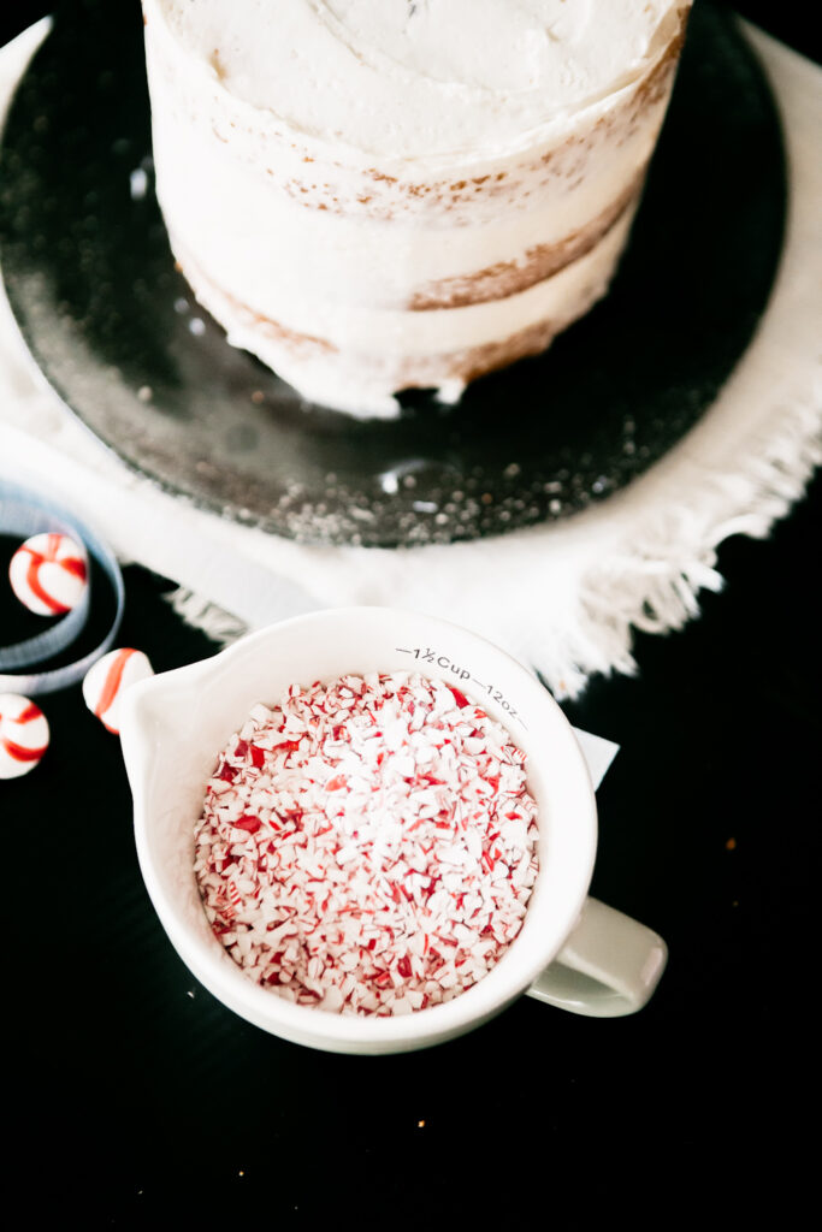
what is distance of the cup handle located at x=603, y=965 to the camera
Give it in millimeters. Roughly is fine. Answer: Around 417 millimeters.
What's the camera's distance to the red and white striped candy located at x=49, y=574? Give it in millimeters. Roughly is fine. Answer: Around 497 millimeters.
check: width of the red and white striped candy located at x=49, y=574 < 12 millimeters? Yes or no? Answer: No.
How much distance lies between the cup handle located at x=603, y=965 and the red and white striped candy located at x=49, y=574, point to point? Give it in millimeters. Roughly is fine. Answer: Around 199 millimeters.
